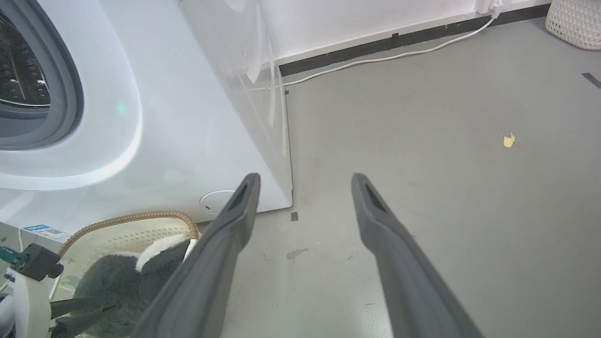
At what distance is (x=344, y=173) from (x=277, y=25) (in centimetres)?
50.9

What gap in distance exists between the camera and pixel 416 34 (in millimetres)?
737

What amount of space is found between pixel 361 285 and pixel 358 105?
18.72 inches

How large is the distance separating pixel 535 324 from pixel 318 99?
67.9 centimetres

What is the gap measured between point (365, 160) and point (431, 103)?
0.257 m

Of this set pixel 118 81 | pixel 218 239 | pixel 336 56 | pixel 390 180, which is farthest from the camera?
pixel 336 56

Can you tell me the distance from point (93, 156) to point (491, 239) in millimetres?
688

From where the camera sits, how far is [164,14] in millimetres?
189

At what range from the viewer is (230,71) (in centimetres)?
27.1

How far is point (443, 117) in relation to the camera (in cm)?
57.9

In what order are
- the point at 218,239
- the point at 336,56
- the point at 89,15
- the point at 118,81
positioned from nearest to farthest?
the point at 218,239
the point at 89,15
the point at 118,81
the point at 336,56

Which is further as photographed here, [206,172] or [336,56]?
[336,56]

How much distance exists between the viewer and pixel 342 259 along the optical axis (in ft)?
1.458

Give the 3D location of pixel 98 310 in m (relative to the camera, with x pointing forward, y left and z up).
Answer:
(0.334, 0.306, -0.221)

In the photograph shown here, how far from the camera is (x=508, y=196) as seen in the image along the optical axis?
1.442ft

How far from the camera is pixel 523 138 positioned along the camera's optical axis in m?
0.499

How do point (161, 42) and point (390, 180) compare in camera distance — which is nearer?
point (161, 42)

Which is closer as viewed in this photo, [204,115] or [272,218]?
[204,115]

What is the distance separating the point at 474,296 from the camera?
1.197 ft

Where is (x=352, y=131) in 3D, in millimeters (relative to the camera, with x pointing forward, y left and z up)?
(621, -146, 95)

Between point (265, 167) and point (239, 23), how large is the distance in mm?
236

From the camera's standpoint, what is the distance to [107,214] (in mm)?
453

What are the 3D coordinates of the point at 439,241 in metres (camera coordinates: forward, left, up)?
(0.425, -0.264, -0.142)
